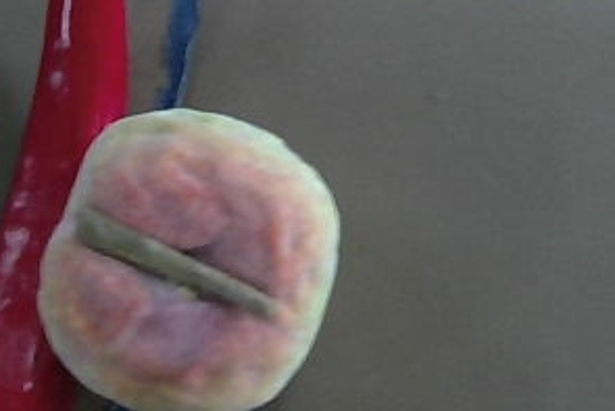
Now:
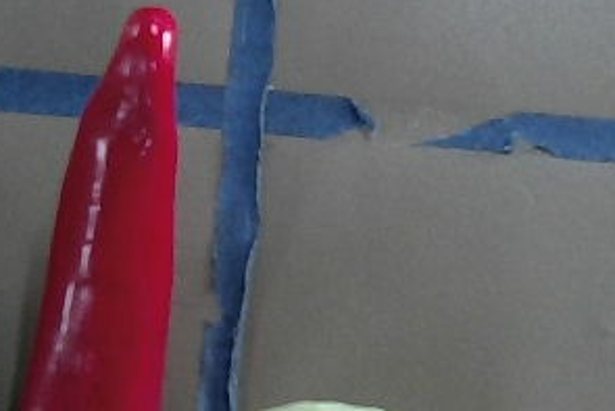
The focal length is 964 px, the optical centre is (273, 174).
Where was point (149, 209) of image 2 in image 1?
out of view
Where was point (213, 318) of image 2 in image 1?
[164, 85]
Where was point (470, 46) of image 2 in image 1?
out of view
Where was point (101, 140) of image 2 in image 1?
out of view
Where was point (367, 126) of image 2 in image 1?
out of view
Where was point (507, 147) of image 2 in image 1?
out of view
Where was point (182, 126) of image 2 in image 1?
out of view
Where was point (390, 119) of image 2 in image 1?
out of view
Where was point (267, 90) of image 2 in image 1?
out of view
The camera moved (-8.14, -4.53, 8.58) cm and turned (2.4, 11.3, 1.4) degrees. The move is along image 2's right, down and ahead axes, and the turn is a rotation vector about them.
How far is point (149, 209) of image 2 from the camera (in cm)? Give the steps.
Match in image 1: out of view, so can't triangulate
Estimated depth ≈ 18.2 cm
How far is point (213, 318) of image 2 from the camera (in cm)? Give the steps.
Match in image 1: (164, 85)
Lens distortion: small
With the camera's turn undone = (164, 85) rotated by (-2.4, -11.3, -1.4) degrees = (-37, 128)
Shift in x = -37 - 213 = -250 px
Pixels from centre = -37 - 273 = -310 px
Depth = (focal length × move right - pixels from centre × move ahead) / shift = (964 × (-8.14) - (-310) × 8.58) / (-250) = (-7846.96 - (-2659.8)) / (-250) = -5187.16 / (-250) = 20.7 cm
